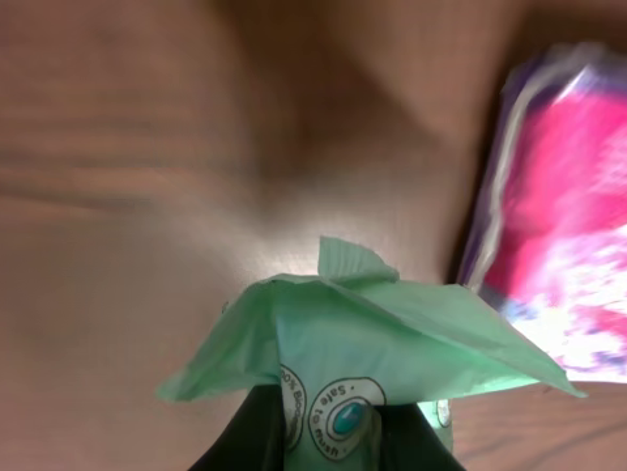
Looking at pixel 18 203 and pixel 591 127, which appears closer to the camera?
pixel 591 127

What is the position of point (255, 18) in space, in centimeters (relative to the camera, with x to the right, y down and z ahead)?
(-2.2, -8.4, 16.4)

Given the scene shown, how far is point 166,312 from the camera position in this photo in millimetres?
213

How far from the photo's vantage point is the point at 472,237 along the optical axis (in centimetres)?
20.2

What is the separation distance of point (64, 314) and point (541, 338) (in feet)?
0.72

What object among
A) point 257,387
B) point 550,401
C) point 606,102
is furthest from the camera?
point 550,401

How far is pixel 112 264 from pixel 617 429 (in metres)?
0.32

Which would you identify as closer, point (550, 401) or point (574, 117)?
point (574, 117)

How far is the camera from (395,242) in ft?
0.68

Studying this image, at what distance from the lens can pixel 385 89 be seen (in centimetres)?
17.8

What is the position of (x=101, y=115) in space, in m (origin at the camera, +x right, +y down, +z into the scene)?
(-0.087, -0.049, 0.175)

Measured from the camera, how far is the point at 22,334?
213mm

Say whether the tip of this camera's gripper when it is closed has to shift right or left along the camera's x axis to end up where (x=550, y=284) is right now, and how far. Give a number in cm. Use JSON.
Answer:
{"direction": "right", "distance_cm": 8.9}

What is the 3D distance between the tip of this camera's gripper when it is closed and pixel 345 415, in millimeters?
25

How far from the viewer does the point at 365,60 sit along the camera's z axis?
17.3cm

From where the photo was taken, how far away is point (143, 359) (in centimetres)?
22.4

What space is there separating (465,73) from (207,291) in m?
0.15

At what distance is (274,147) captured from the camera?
0.18 m

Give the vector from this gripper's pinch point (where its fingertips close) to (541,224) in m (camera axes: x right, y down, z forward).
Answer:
(0.081, -0.038, 0.055)

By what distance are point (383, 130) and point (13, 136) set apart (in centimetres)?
15.4

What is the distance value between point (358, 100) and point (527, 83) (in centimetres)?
6.9

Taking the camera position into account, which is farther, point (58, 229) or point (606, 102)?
point (58, 229)

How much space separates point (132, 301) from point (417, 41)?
0.18m

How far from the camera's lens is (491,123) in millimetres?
186

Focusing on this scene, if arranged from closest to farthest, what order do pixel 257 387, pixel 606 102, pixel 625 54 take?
pixel 257 387 < pixel 606 102 < pixel 625 54

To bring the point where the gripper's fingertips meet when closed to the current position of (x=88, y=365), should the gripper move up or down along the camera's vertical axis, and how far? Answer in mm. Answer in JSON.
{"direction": "down", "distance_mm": 34}

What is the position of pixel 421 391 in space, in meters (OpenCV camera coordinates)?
(0.019, 0.027, 0.073)
